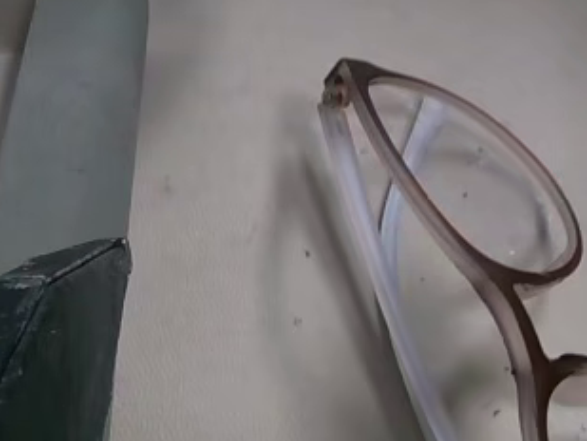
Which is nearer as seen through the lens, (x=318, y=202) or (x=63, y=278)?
(x=63, y=278)

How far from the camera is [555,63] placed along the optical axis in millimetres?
174

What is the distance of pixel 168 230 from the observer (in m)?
0.152

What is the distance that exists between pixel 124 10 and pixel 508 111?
8.6 cm

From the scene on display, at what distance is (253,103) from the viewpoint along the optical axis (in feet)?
0.548

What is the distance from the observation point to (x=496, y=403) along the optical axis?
0.448 feet

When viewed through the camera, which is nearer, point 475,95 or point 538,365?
point 538,365

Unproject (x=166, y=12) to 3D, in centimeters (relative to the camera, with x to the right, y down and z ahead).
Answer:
(-3.1, -5.1, 18.0)

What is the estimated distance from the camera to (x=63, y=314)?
7.9cm

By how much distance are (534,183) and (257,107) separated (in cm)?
6.2

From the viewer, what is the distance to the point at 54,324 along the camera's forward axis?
0.251 ft

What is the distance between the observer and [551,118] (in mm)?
166

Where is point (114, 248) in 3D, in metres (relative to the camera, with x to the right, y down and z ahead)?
(-0.025, 0.004, 0.107)

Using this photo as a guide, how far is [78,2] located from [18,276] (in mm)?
82

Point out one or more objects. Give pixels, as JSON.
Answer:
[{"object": "wire-framed glasses", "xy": [458, 267]}]

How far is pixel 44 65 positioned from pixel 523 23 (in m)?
0.113

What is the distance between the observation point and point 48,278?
0.079 m

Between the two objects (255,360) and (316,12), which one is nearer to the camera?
(255,360)
